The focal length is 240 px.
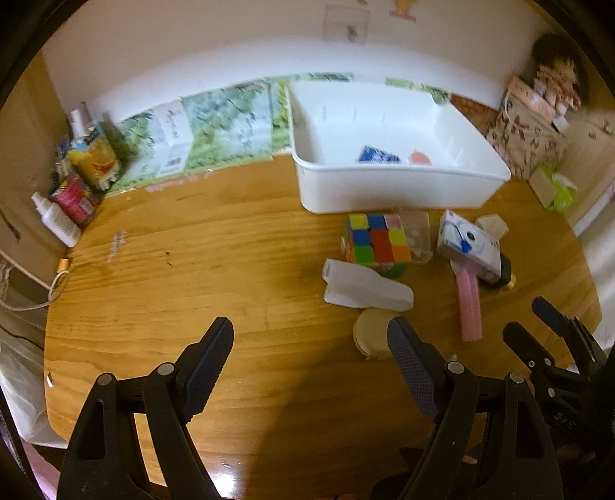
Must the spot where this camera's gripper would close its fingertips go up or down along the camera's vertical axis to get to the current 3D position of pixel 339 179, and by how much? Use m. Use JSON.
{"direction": "up", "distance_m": 0.114}

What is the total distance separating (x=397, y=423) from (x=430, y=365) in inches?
6.49

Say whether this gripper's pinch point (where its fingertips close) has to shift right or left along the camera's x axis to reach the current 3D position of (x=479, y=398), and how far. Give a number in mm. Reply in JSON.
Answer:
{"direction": "right", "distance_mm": 60}

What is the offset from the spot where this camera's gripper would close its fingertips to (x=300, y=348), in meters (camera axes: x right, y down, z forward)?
(-0.007, 0.053, 0.085)

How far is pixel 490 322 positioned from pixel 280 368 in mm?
254

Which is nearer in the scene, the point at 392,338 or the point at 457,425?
the point at 457,425

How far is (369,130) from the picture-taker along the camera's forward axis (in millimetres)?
386

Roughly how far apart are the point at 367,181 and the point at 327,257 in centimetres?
9.4

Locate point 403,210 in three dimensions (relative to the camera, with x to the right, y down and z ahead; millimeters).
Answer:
(127, -61, 293)

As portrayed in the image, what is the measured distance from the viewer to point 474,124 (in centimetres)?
39.4

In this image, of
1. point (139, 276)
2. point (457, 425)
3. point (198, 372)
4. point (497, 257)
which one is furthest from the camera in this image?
point (139, 276)

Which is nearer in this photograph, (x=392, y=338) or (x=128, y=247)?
(x=392, y=338)

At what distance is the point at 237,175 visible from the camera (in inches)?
12.85

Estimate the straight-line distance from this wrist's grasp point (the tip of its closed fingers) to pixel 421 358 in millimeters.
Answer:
69

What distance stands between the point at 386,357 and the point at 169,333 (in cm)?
22.7

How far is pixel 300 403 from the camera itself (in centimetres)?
18.9

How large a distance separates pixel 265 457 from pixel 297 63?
0.520 m

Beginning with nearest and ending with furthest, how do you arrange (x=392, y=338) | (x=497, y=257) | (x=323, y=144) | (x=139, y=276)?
1. (x=392, y=338)
2. (x=497, y=257)
3. (x=139, y=276)
4. (x=323, y=144)

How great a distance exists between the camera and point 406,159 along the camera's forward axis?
13.79 inches

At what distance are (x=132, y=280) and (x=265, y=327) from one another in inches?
7.56

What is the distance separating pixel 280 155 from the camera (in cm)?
34.8

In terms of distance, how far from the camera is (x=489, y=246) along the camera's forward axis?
219 millimetres

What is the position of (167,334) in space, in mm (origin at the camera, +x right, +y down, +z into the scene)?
(-153, 84, 216)

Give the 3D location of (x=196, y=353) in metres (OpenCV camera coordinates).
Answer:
(-0.044, 0.038, 0.080)

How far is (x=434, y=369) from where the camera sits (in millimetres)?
70

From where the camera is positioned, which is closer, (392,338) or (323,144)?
(392,338)

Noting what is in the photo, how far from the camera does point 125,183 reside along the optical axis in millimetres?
335
